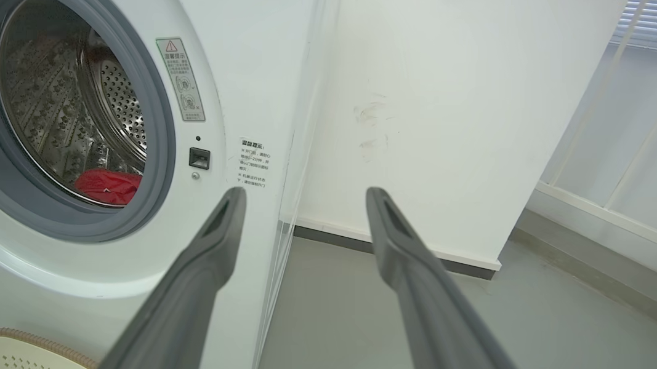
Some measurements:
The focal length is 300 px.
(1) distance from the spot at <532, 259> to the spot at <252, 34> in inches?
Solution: It comes to 55.5 in.
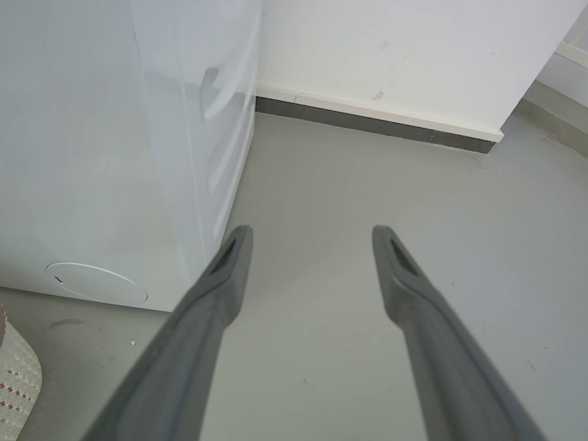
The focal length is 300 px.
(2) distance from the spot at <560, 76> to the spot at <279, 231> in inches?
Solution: It comes to 54.1 in.
